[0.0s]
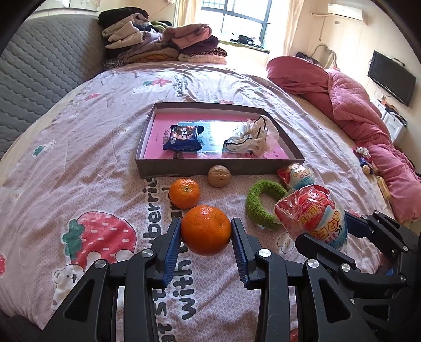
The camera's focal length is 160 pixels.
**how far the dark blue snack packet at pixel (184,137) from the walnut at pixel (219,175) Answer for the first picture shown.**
Just about 101 millimetres.

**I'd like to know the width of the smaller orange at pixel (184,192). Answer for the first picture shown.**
Looks like 40 millimetres.

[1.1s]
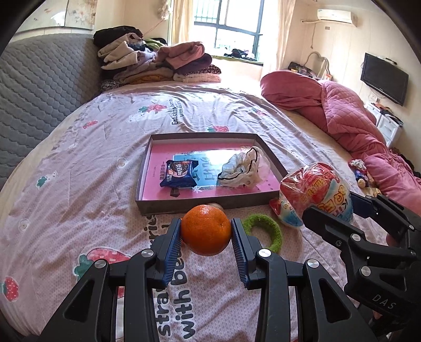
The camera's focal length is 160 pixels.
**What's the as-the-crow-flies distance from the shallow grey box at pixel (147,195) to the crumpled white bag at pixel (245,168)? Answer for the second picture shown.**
Just about 193 millimetres.

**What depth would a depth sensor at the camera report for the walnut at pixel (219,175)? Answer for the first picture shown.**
Looks like 229 millimetres.

